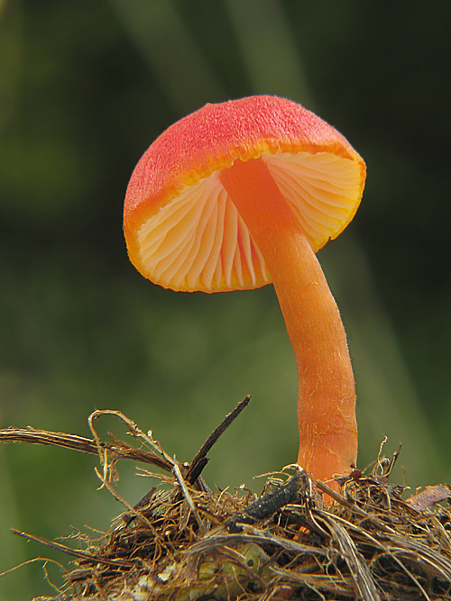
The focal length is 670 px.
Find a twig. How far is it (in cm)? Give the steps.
Pixel: (73, 550)
Endpoints: (11, 531), (131, 567)
Apparent size = √((131 - 11)² + (567 - 531)²) = 125 px
True size ≈ 1.2 cm
Distance from the camera = focal length × true size / apparent size = 670 × 1.2 / 125 = 6.4 cm
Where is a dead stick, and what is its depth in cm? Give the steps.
Pixel: (211, 441)
Endpoints: (186, 480), (248, 395)
Apparent size = √((248 - 186)² + (480 - 395)²) = 105 px
True size ≈ 1.1 cm
Distance from the camera = focal length × true size / apparent size = 670 × 1.1 / 105 = 7.0 cm
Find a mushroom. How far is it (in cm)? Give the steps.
Pixel: (259, 237)
Endpoints: (205, 107), (354, 464)
Apparent size = √((354 - 205)² + (464 - 107)²) = 387 px
True size ≈ 4.4 cm
Distance from the camera = focal length × true size / apparent size = 670 × 4.4 / 387 = 7.6 cm
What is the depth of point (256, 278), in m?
0.10
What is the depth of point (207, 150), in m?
0.07
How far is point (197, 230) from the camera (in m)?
0.09
